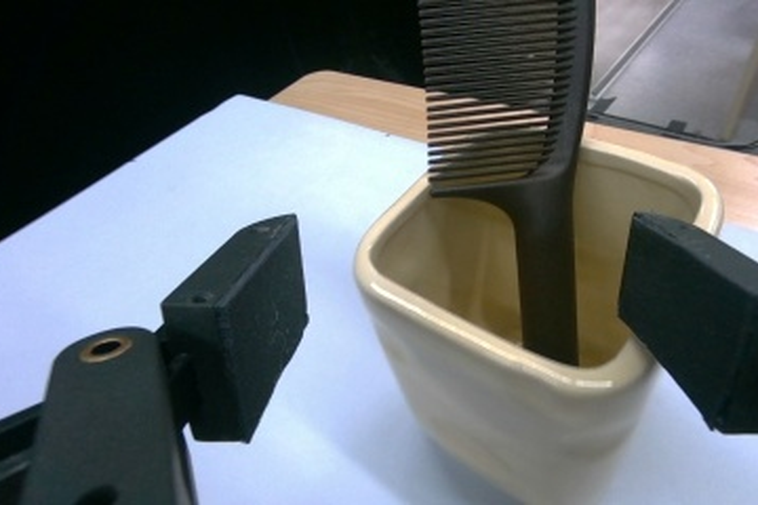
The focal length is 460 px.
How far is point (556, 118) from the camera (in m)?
0.133
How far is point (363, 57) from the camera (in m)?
1.340
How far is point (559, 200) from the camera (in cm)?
13.7
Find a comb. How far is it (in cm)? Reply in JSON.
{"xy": [510, 116], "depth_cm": 13.4}
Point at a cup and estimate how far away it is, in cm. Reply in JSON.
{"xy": [481, 369], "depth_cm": 10.6}
